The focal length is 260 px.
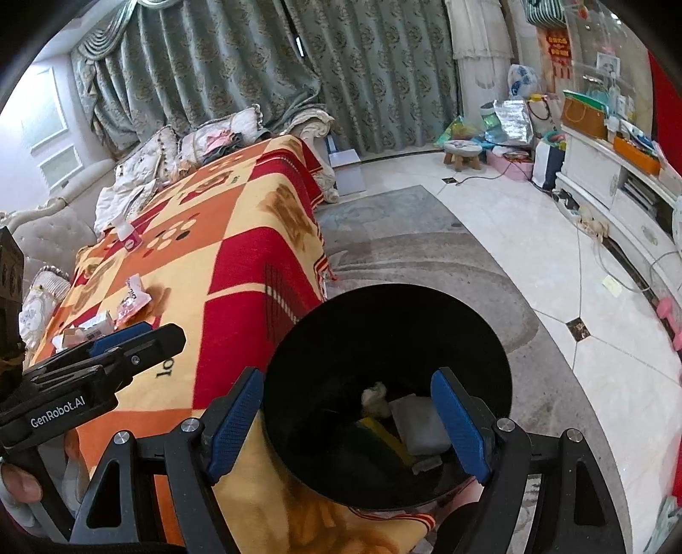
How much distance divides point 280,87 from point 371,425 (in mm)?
1928

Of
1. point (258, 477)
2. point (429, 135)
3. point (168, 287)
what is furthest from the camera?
point (429, 135)

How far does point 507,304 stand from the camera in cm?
73.1

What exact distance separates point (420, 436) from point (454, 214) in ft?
3.52

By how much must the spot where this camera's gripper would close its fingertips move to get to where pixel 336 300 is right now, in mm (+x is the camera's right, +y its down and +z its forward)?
(-7, -39, 121)

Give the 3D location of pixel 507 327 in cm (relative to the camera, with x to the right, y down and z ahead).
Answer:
(49.5, 7.3, 67.8)

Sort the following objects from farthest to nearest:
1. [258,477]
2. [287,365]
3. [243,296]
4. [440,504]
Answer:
[440,504], [243,296], [287,365], [258,477]

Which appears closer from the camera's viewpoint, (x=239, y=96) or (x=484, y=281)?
(x=484, y=281)

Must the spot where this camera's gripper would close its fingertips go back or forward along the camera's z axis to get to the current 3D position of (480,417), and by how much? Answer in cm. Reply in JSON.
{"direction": "back", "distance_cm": 5.3}

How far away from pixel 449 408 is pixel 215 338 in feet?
0.72

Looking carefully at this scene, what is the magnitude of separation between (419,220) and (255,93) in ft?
4.54

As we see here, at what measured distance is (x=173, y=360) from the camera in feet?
0.75

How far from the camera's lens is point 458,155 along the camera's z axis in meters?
1.37

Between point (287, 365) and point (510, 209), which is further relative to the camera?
point (510, 209)

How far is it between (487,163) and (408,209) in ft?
2.82

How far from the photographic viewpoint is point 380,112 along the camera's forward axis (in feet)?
5.28

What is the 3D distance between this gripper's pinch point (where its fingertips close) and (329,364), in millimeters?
163

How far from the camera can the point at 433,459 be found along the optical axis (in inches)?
11.71

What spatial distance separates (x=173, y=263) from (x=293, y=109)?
1.55m

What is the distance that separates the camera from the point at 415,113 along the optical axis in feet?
5.35

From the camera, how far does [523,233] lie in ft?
3.06

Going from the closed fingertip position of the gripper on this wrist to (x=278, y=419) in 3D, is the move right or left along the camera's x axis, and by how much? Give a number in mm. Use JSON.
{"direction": "left", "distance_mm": 56}

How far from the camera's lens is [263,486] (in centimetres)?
14.7

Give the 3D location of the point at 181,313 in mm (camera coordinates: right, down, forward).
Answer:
(-194, 12, 276)

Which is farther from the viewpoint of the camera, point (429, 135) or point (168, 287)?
point (429, 135)

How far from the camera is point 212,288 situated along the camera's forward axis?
0.29m

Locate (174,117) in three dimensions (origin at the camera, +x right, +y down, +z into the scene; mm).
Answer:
(-1233, -1362, 1261)
